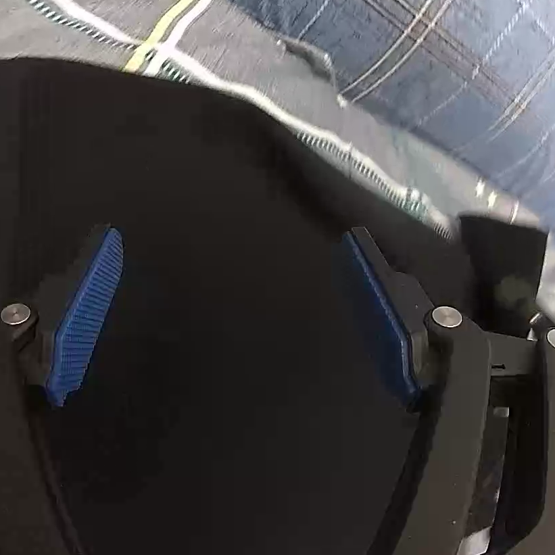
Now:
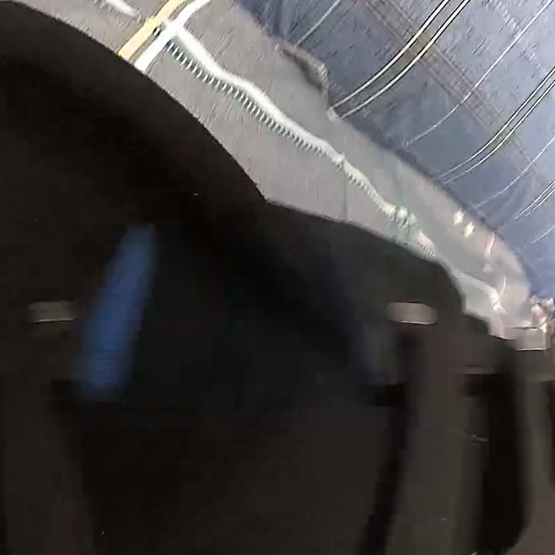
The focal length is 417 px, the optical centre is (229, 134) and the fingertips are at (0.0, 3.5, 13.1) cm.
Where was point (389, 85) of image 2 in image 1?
[395, 68]
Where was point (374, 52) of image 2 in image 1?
[376, 37]
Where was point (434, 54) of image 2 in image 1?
[437, 33]
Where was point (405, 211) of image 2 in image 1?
[417, 193]
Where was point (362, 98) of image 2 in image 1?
[369, 82]
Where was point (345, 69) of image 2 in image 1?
[350, 55]
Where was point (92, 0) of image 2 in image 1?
[86, 31]
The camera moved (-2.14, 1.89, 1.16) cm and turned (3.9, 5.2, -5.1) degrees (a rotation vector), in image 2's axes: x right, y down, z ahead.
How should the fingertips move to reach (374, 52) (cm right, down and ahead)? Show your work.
In image 1: (376, 37)
Lens distortion: large, but it mostly cancels out here
Without the rotation = (376, 37) rotated by (-3.9, -5.2, 5.1) degrees = (340, 80)
Disparity in x = 340 − 374 = -34 px
Pixels from centre = 340 − 229 = 111 px
Depth = (focal length × move right − pixels from centre × move ahead) / disparity = (417 × (-2.14) − 111 × 1.16) / (-34) = (-892.38 − 128.76) / (-34) = -1021.14 / (-34) = 30.0 cm
Right of the camera ≈ 11.0 cm
Down from the camera ≈ -6.3 cm
From the fingertips = (right, down, depth) − fingertips = (11.0, -6.3, 30.0) − (0.0, 3.5, 13.1) = (11.0, -9.8, 16.9) cm
Is that point where the fingertips would close? no
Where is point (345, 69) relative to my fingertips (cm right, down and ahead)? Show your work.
In image 1: (350, 55)
Lens distortion: small
Without the rotation = (350, 55) rotated by (-3.9, -5.2, 5.1) degrees = (314, 94)
Disparity in x = 314 − 345 = -31 px
Pixels from centre = 314 − 229 = 85 px
Depth = (focal length × move right − pixels from centre × move ahead) / disparity = (417 × (-2.14) − 85 × 1.16) / (-31) = (-892.38 − 98.6) / (-31) = -990.98 / (-31) = 32.0 cm
Right of the camera ≈ 9.3 cm
Down from the camera ≈ -5.2 cm
From the fingertips = (right, down, depth) − fingertips = (9.3, -5.2, 32.0) − (0.0, 3.5, 13.1) = (9.3, -8.7, 18.9) cm
Is that point where the fingertips would close? no
